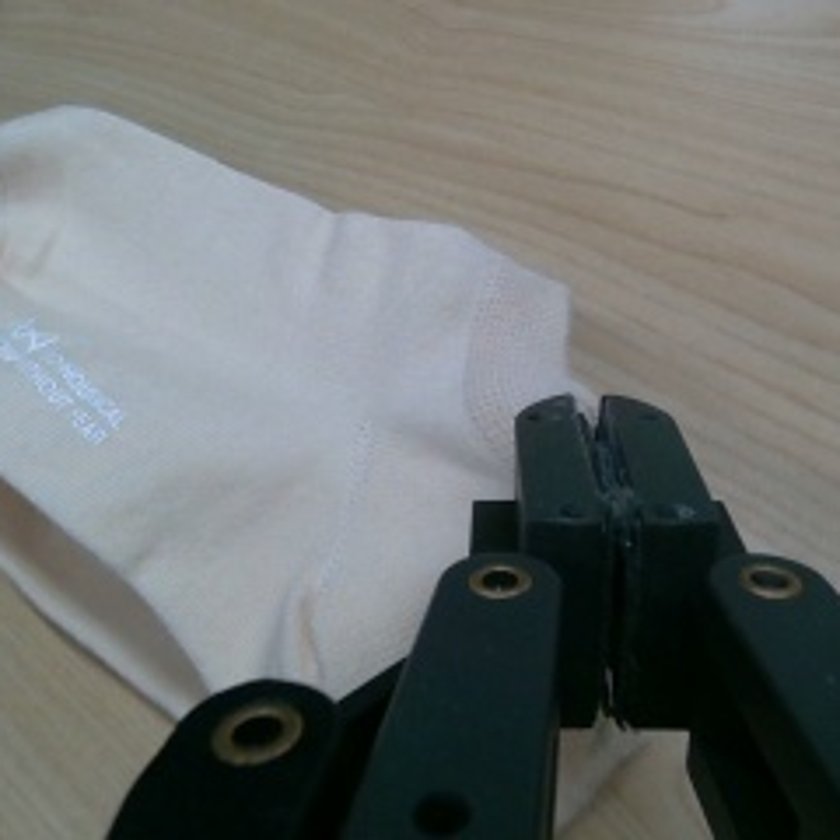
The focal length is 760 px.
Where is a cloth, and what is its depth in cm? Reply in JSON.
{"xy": [222, 372], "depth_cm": 16.3}
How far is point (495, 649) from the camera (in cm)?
6.3
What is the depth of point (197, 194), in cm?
17.9
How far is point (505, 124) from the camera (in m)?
0.248
